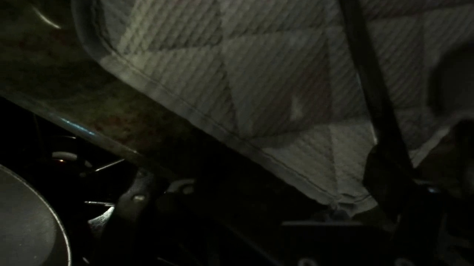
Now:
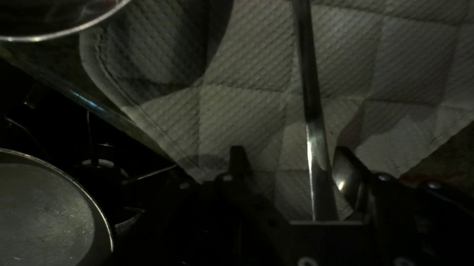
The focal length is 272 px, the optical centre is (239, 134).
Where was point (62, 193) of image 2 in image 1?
[14, 189]
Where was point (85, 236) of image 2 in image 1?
[47, 235]
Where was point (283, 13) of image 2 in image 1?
out of view
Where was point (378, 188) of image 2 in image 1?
on the gripper
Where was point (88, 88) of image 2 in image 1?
moved
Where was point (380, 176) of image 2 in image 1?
on the gripper
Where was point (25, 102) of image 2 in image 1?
out of view
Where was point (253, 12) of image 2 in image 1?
out of view
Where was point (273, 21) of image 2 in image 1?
out of view
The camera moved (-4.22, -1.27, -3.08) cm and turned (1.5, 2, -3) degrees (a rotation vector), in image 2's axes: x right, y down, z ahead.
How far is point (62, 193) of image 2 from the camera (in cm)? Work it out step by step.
In image 1: (14, 189)
Lens distortion: small
Without the rotation = (14, 189) rotated by (-1.5, -2, 3) degrees = (-7, 186)
Disparity in x = -7 − 62 = -69 px
Pixels from centre = -7 − 239 = -246 px
Depth = (focal length × move right − pixels from centre × move ahead) ÷ disparity = (272 × (-4.22) − (-246) × (-3.08)) ÷ (-69) = (-1147.84 − 757.68) ÷ (-69) = -1905.52 ÷ (-69) = 27.6 cm
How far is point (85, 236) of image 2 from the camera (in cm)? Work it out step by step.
In image 1: (47, 235)
Lens distortion: small
Without the rotation = (47, 235) rotated by (-1.5, -2, 3) degrees = (25, 235)
Disparity in x = 25 − 85 = -60 px
Pixels from centre = 25 − 239 = -214 px
Depth = (focal length × move right − pixels from centre × move ahead) ÷ disparity = (272 × (-4.22) − (-214) × (-3.08)) ÷ (-60) = (-1147.84 − 659.12) ÷ (-60) = -1806.96 ÷ (-60) = 30.1 cm
